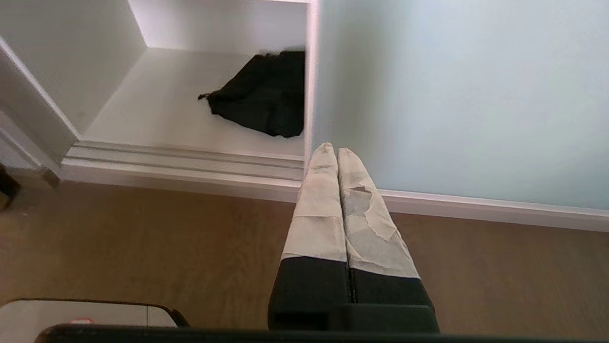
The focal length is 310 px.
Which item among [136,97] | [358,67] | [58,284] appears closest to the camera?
[358,67]

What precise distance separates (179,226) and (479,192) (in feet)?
2.62

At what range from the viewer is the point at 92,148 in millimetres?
868

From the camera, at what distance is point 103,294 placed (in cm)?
70.8

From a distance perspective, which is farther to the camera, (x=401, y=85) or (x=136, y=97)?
(x=136, y=97)

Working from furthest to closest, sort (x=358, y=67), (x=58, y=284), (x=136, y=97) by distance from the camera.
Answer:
(x=136, y=97)
(x=58, y=284)
(x=358, y=67)

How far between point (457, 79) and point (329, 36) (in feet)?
0.78

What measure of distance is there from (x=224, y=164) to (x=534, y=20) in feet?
2.35

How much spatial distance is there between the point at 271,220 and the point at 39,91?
0.66 m

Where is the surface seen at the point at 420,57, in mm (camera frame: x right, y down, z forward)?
(195, -191, 504)

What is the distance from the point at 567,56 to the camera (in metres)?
0.48

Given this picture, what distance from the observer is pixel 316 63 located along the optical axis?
526 mm

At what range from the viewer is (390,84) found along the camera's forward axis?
54.9 cm

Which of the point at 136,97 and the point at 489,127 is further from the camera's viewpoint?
the point at 136,97

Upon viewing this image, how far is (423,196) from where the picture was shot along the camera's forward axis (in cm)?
81.1

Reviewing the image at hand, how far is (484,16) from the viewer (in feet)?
1.46

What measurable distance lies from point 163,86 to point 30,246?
22.89 inches

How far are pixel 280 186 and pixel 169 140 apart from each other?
360mm

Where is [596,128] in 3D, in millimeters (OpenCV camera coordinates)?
(587, -89, 601)

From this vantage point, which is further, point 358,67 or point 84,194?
point 84,194

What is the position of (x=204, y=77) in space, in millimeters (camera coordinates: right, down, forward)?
(-343, -331, 1060)

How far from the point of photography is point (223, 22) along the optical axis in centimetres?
104.8

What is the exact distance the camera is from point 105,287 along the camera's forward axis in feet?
2.36
